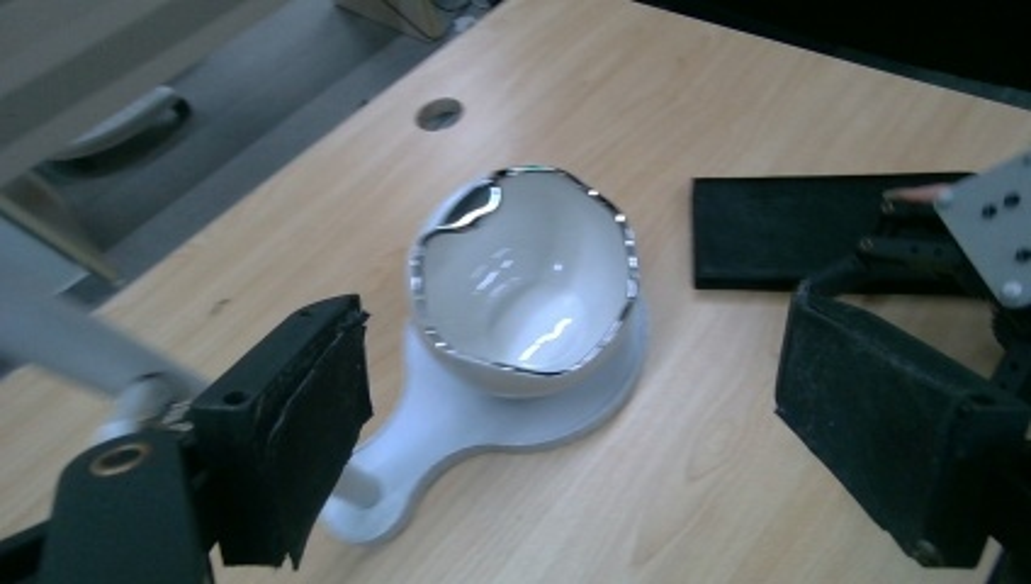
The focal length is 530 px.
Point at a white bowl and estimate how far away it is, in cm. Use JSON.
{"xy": [524, 251], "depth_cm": 36.1}
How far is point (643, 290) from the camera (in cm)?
37.6
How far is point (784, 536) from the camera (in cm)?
27.9
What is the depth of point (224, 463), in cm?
6.4
